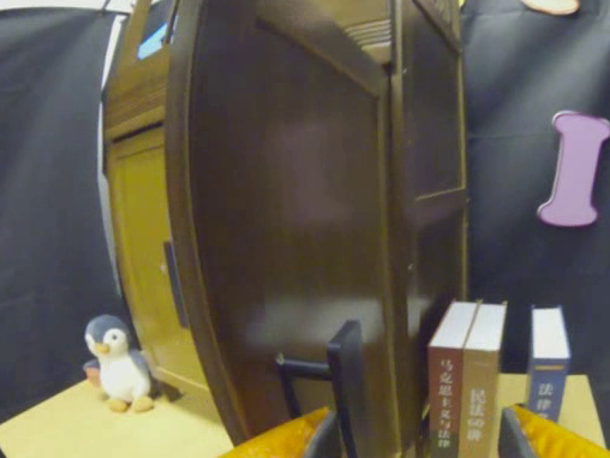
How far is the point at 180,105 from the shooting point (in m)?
0.119

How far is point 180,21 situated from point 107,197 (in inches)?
55.88

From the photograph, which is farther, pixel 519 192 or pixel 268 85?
pixel 519 192

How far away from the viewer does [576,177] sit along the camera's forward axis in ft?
2.281

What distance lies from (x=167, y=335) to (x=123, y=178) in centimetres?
32.4

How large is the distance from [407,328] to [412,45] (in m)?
0.358

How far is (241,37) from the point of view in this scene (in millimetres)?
137

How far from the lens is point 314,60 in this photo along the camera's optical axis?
199mm

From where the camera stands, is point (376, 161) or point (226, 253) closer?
point (226, 253)

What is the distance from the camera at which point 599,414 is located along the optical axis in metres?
0.682

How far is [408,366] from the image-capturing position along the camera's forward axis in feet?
1.262

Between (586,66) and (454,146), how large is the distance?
1.648ft

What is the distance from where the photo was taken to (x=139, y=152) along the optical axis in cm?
59.8

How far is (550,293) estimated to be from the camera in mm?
757

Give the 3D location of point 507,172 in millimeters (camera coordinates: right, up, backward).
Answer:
(452, 158, -776)

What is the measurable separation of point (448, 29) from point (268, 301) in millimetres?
596

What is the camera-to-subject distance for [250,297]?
15.1cm

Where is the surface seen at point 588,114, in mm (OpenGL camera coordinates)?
(618, 326, -662)

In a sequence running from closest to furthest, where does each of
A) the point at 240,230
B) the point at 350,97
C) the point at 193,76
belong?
the point at 193,76
the point at 240,230
the point at 350,97

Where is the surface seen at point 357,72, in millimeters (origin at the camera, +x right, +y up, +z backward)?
(32, 135, -267)

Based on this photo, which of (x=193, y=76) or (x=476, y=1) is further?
(x=476, y=1)

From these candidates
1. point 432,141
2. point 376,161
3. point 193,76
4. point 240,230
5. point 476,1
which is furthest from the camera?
point 476,1

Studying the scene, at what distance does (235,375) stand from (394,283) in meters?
0.264
